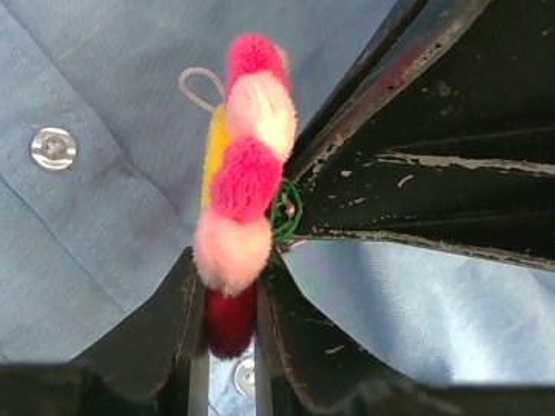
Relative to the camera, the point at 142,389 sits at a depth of 6.6 cm.
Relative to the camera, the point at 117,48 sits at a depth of 16.2 cm.
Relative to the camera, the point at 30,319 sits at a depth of 15.1 cm.
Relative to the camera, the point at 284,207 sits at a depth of 13.4 cm.
